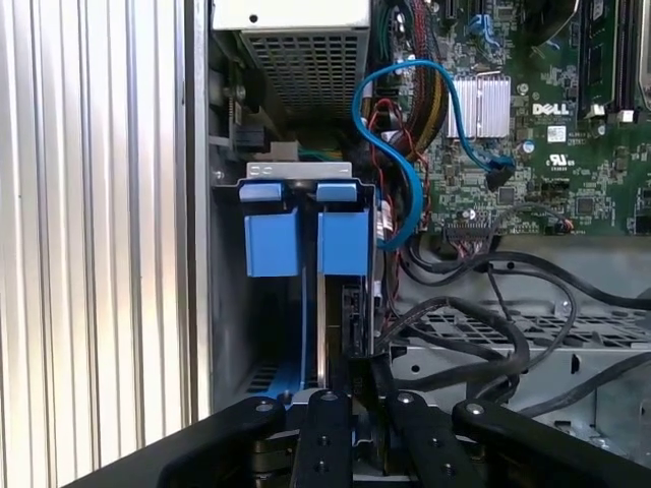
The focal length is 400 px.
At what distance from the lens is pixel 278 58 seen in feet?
0.601

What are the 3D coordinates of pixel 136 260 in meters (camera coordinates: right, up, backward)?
(-0.156, -0.009, -0.333)

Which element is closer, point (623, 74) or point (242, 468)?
point (242, 468)

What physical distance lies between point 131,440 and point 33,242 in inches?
7.36

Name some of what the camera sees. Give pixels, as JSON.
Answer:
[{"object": "blue wire", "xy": [407, 173]}]

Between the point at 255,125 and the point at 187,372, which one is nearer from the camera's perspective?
the point at 255,125

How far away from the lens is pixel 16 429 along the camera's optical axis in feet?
1.123

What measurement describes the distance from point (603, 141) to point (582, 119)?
2.3 centimetres

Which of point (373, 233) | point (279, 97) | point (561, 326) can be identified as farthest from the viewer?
point (561, 326)

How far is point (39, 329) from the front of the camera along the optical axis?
33.8 centimetres

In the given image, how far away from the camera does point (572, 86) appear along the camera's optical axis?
0.960ft

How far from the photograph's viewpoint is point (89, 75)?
0.328m

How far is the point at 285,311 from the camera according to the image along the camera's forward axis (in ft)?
1.026

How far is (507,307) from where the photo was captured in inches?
12.35

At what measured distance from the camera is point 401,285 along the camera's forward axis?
0.315 meters

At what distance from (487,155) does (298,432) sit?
0.863 feet

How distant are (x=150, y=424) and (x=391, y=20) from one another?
0.363m

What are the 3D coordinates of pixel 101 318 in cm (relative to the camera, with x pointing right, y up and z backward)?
(-18.7, -5.8, -33.5)
